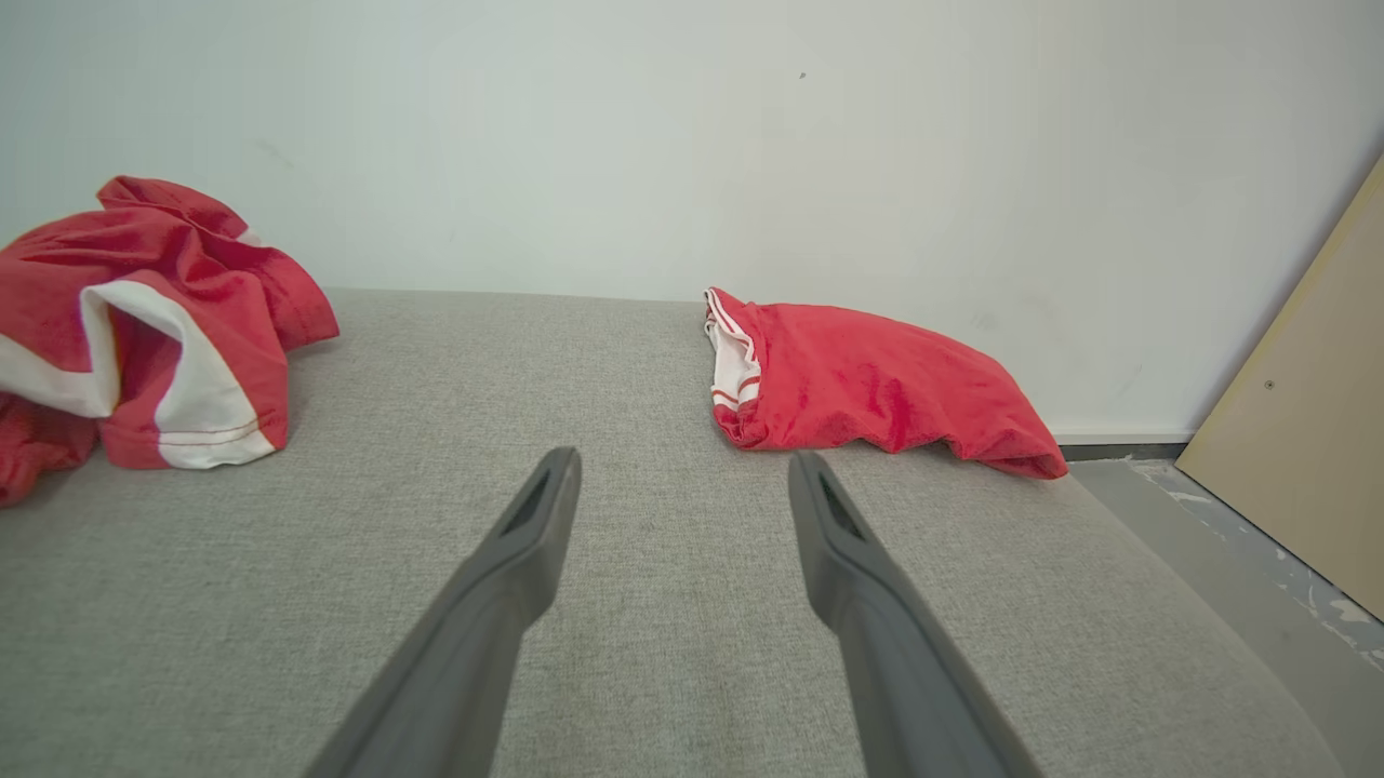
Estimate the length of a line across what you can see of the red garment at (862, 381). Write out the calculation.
Actual size: about 19.3 cm
Endpoints: (716, 367), (1025, 398)
Size in the image = sqrt((1025 - 716)^2 + (398 - 367)^2) = 311 px
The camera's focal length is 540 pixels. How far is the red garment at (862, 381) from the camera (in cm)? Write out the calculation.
Depth = focal length * actual size / size in the image = 540 * 19.3 / 311 = 33.5 cm
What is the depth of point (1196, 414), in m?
0.940
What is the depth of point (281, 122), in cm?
51.0
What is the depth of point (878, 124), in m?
0.597
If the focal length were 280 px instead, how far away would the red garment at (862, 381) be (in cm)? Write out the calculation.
Depth = focal length * actual size / size in the image = 280 * 19.3 / 311 = 17.4 cm
